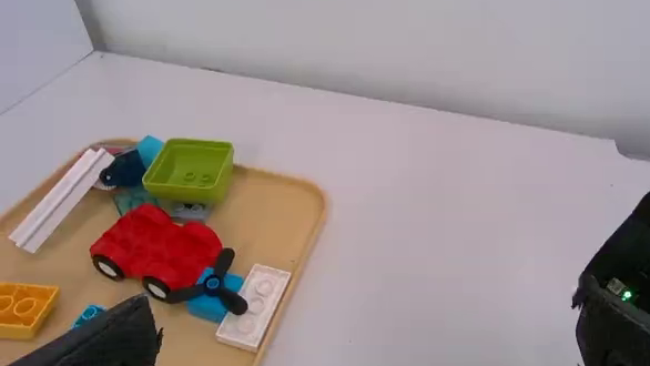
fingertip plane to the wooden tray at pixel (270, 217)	10.6 inches
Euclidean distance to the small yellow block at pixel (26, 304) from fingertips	13.0 inches
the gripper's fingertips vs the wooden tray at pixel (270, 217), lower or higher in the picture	lower
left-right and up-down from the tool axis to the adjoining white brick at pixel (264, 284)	3.1 inches left, then 6.6 inches down
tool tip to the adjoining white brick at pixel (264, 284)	10.5 inches
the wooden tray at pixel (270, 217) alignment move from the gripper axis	3.5 inches left, then 6.1 inches down
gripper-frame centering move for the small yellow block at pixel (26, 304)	9.6 inches left, then 6.2 inches down
